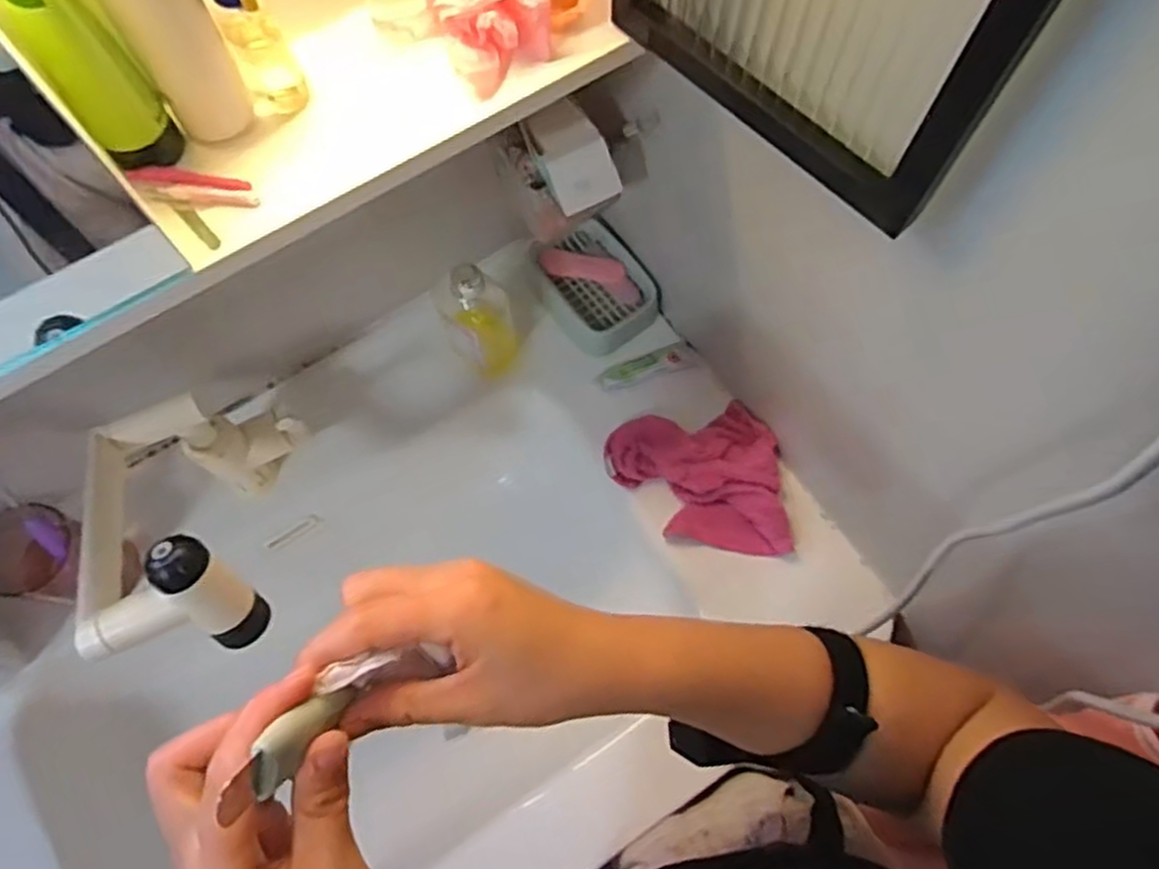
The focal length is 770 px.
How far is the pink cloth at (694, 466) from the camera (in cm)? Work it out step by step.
Edges: (608, 473), (781, 473)
Real size ≈ 15.2 cm
Size in pixels = 781 - 608 = 173 px
Depth = focal length · real size / size in pixels = 770 · 15.2 / 173 = 67.7 cm
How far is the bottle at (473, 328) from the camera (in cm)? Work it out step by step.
Edges: (457, 265), (504, 374)
Real size ≈ 10.4 cm
Size in pixels = √((504 - 457)² + (374 - 265)²) = 119 px
Depth = focal length · real size / size in pixels = 770 · 10.4 / 119 = 67.3 cm
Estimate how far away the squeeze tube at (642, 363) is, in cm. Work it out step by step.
Edges: (598, 384), (694, 350)
Real size ≈ 9.6 cm
Size in pixels = √((694 - 598)² + (384 - 350)²) = 102 px
Depth = focal length · real size / size in pixels = 770 · 9.6 / 102 = 72.5 cm
